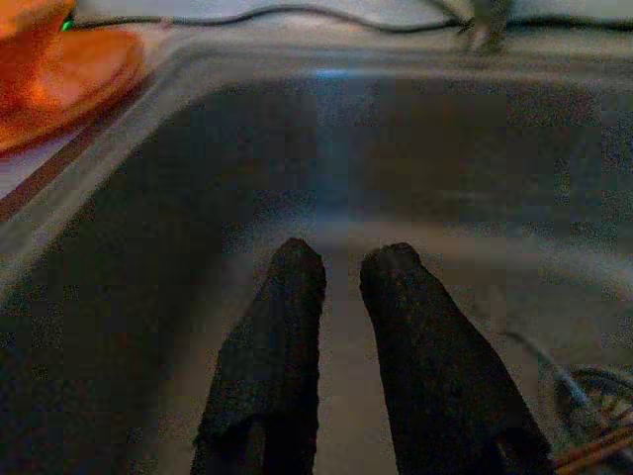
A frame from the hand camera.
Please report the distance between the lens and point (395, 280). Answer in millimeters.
84 millimeters.
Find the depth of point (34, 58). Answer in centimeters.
23.3 centimeters.
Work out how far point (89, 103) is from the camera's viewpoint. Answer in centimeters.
25.2 centimeters.
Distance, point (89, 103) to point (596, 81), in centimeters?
36.2 centimeters.
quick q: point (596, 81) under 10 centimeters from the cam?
No.
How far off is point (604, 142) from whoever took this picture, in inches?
12.6 inches.
